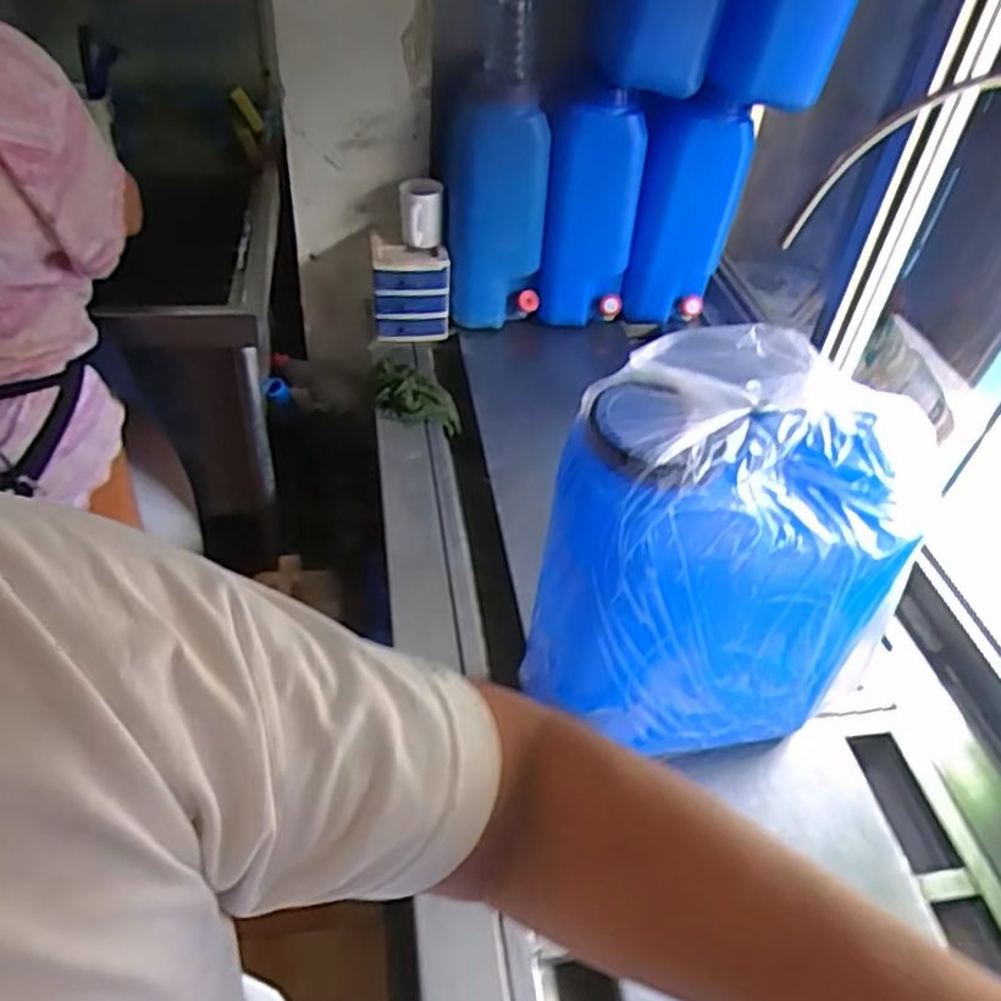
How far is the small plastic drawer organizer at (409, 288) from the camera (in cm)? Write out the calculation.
Opposite edges: (405, 244), (405, 342)
Physical size ≈ 18.2 cm
Apparent size = 342 - 244 = 98 px
Focal length ≈ 790 px
Depth = focal length * physical size / apparent size = 790 * 18.2 / 98 = 146.7 cm
